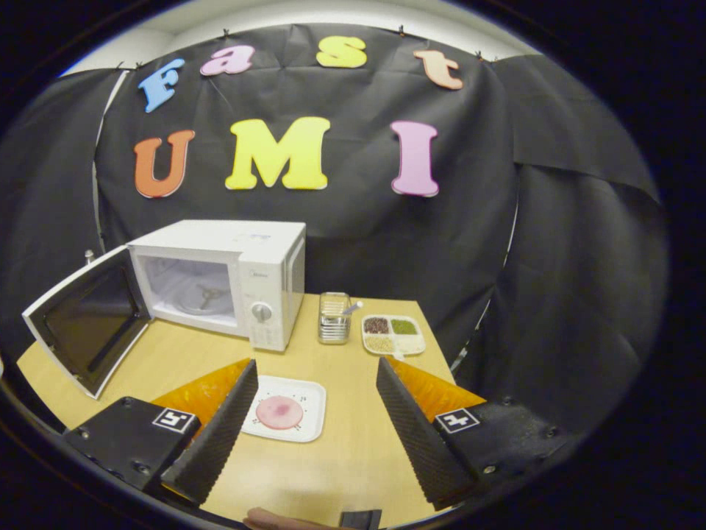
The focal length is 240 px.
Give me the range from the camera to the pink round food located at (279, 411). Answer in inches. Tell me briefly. Roughly 12.6 inches from the viewpoint.
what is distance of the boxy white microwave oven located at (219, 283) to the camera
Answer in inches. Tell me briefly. Roughly 22.3 inches.
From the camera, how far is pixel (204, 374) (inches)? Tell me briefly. Around 14.5 inches.
